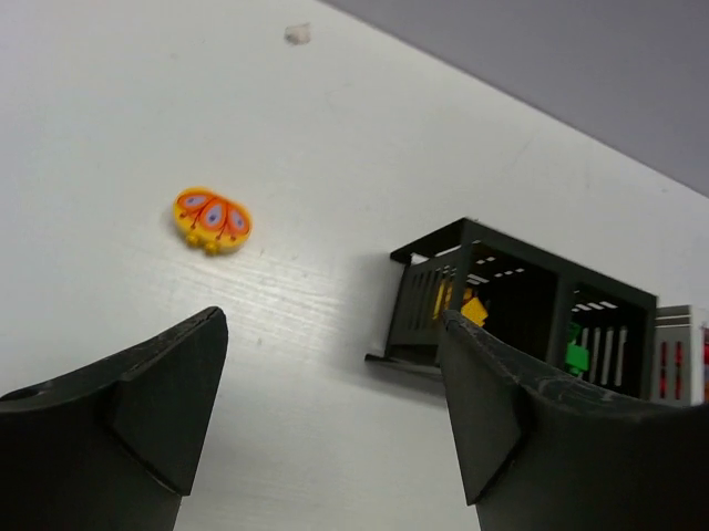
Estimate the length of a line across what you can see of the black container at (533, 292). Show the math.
True span: about 20.5 cm
Opposite edges: (399, 291), (654, 318)
Span in the image = sqrt((654 - 399)^2 + (318 - 291)^2) = 256 px
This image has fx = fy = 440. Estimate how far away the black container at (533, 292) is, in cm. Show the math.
Distance = focal length * true span / span in the image = 440 * 20.5 / 256 = 35.2 cm
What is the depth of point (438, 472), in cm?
40.4
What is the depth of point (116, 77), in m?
0.37
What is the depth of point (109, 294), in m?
0.34
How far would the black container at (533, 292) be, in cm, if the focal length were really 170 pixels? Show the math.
Distance = focal length * true span / span in the image = 170 * 20.5 / 256 = 13.6 cm
